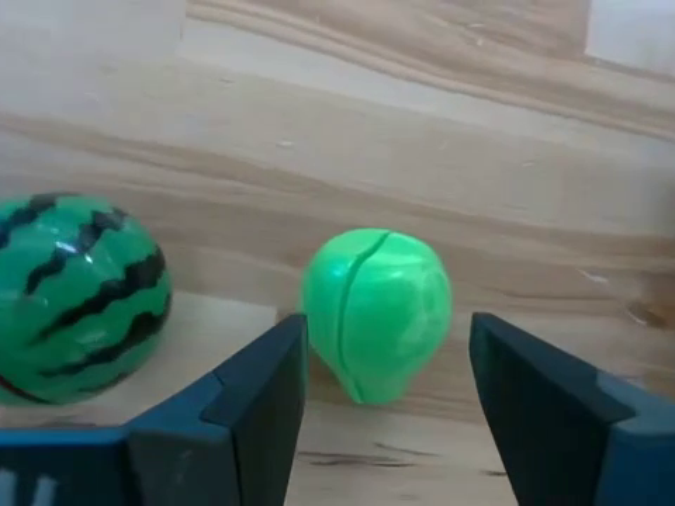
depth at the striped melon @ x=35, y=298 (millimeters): 116
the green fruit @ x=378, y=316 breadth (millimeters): 48
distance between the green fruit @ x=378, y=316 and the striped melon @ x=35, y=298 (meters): 0.091
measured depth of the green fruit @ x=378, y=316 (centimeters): 13.1
